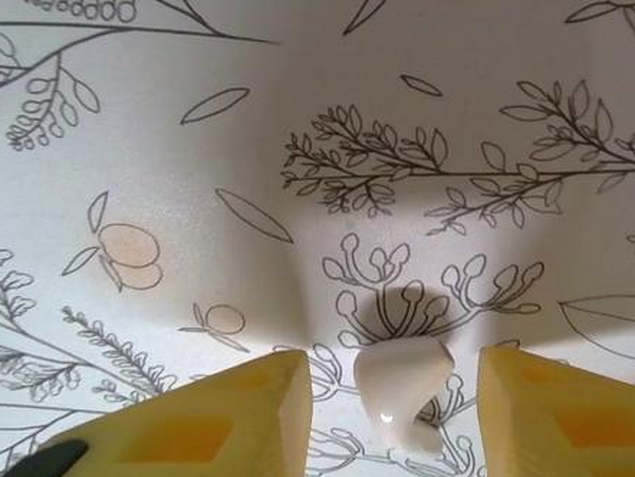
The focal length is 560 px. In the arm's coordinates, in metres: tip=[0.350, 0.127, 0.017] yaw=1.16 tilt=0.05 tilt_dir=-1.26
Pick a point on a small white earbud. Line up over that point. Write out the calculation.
Small white earbud: pixel (400, 384)
Where the gripper would land: (395, 366)
Offset right in the image ≈ 0.001 m
Offset up in the image ≈ -0.004 m
Image right, in the arm's axes = (cos(yaw), sin(yaw)) = (cos(1.16), sin(1.16)) = (0.399, 0.917)
Image up, in the arm's axes = (-sin(yaw), cos(yaw)) = (-0.917, 0.399)
Move = offset right * image right + offset up * image up = 0.001 * (0.399, 0.917) + (-0.004) * (-0.917, 0.399) = (0.004, -0.001) m
New position = tip + move = (0.350, 0.127) + (0.004, -0.001) = (0.354, 0.126) m
Distance to move = sqrt(0.004^2 + (-0.001)^2) = 0.004 m
Already lined up (within 0.02 m)? 0.004 < 0.02, so yes
